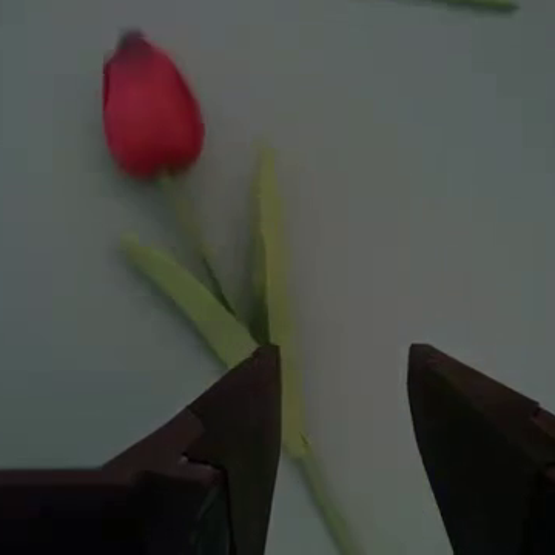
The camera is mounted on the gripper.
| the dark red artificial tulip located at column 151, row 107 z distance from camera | 16.7cm |
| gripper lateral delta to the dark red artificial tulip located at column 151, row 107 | 6.1cm to the left |
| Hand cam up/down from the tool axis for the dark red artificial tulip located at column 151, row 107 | up |
